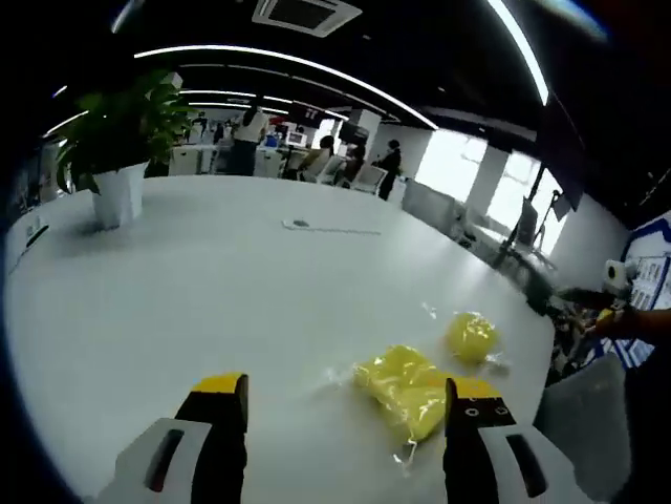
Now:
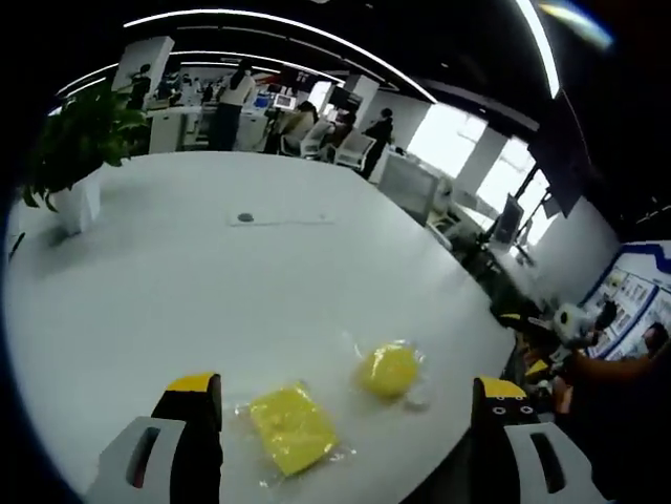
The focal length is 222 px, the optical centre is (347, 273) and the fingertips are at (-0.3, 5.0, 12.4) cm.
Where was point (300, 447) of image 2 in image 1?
[429, 405]
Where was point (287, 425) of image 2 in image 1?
[410, 383]
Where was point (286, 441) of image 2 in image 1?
[414, 400]
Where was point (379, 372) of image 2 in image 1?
[470, 335]
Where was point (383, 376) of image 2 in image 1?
[474, 339]
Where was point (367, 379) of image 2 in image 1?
[460, 342]
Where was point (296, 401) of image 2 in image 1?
[412, 358]
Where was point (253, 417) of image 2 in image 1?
[370, 379]
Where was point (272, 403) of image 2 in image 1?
[387, 363]
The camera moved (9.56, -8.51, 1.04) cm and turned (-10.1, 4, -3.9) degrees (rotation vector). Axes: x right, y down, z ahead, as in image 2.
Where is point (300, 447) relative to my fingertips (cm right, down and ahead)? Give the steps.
In image 1: (429, 405)
Lens distortion: too large to triangulate
Depth ≈ 16.5 cm
Right of the camera ≈ -4.7 cm
Down from the camera ≈ 17.2 cm
Offset = (right, down, depth) − fingertips = (-4.7, 17.2, 16.5) − (-0.3, 5.0, 12.4) = (-4.4, 12.2, 4.1) cm
If I closed now, would that point be between the fingertips? no
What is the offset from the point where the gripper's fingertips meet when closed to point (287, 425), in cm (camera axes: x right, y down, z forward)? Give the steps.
In image 1: (410, 383)
Lens distortion: too large to triangulate
Depth ≈ 17.8 cm
Right of the camera ≈ -6.0 cm
Down from the camera ≈ 15.3 cm
Offset = (right, down, depth) − fingertips = (-6.0, 15.3, 17.8) − (-0.3, 5.0, 12.4) = (-5.7, 10.3, 5.4) cm
If I closed now, would that point be between the fingertips? no
